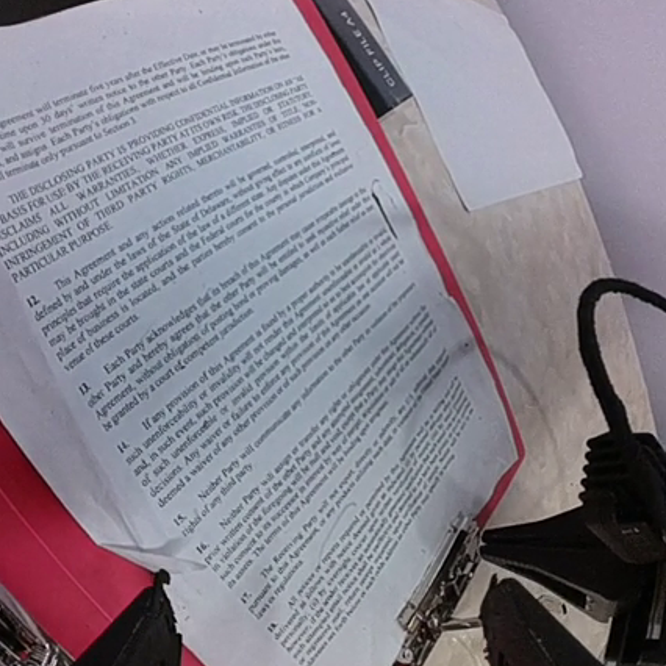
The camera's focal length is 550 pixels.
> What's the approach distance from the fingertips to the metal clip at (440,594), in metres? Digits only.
0.102
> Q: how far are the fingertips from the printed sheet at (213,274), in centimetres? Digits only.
12.9
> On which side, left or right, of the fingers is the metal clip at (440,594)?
right
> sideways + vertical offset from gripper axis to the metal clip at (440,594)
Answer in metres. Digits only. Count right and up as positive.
(0.056, -0.132)
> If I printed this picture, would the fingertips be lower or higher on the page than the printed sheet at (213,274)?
lower
